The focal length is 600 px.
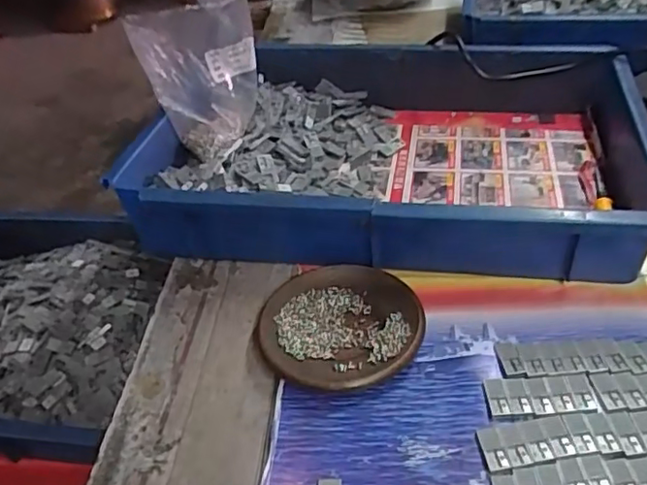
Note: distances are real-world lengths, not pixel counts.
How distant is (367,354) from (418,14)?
0.702 meters

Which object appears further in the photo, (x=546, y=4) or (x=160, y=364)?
(x=546, y=4)

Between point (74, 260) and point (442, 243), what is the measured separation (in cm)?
47.9

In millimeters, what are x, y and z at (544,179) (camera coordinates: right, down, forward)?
(207, -59, 544)

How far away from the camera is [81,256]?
735 mm

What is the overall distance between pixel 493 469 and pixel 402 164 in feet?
1.051

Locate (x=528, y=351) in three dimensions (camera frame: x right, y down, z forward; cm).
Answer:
(14.0, 7.5, 40.0)

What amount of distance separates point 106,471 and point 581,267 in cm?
34.7

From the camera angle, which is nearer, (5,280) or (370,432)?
(370,432)

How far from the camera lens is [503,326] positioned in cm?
42.1

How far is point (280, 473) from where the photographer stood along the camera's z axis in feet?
1.166

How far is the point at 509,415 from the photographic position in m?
0.364

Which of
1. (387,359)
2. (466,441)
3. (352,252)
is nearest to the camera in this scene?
(466,441)

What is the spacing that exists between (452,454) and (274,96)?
1.383 ft

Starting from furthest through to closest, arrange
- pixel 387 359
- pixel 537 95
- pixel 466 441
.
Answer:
pixel 537 95, pixel 387 359, pixel 466 441

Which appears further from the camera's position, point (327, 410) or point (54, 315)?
point (54, 315)

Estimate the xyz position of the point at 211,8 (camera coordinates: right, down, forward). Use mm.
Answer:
(-98, -209, 540)

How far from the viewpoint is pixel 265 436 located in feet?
1.241

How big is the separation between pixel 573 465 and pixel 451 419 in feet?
0.246

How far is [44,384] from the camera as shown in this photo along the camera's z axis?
1.932ft

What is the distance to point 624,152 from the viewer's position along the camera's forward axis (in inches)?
22.30

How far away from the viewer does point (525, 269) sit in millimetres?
451

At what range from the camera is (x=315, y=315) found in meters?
0.437
